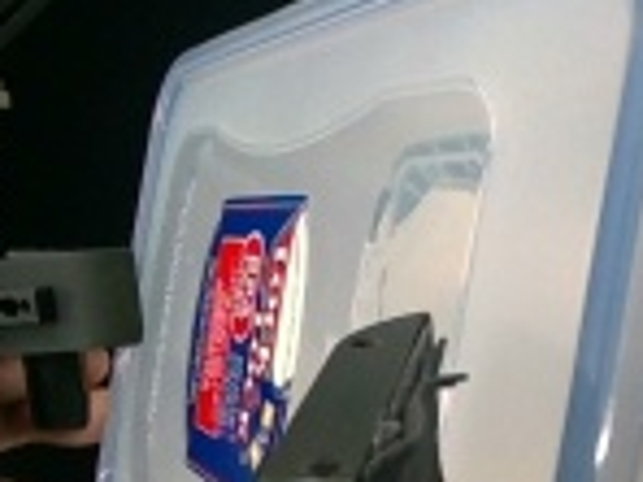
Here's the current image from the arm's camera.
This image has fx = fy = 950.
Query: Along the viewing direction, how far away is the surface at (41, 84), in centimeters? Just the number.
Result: 114.7
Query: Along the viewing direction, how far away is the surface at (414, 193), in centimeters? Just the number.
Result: 16.8
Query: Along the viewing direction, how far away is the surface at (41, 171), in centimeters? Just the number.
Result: 116.0
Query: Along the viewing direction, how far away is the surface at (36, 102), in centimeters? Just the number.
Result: 114.9
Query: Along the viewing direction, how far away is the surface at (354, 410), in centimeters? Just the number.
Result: 8.1
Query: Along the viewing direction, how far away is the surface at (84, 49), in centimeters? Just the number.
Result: 115.8
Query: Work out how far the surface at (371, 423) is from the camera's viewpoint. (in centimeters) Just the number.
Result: 7.8
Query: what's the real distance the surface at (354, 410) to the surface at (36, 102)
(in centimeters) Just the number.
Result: 112.0
